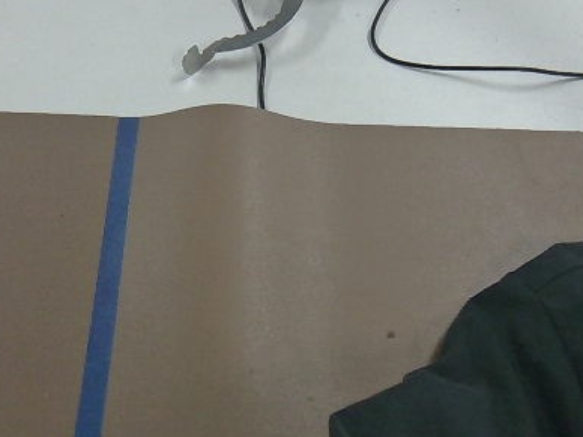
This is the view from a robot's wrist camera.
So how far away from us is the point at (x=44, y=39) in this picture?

Maybe 512 millimeters.

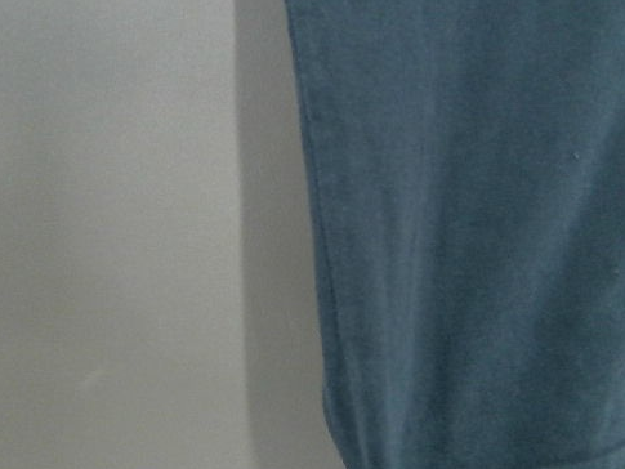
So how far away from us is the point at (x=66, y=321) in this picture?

Maybe 198 millimeters.

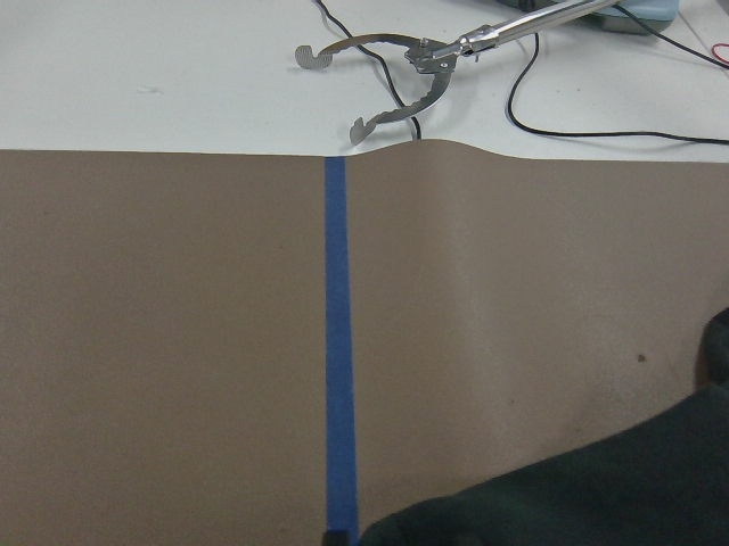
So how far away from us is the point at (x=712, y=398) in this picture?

Maybe 188 millimeters.

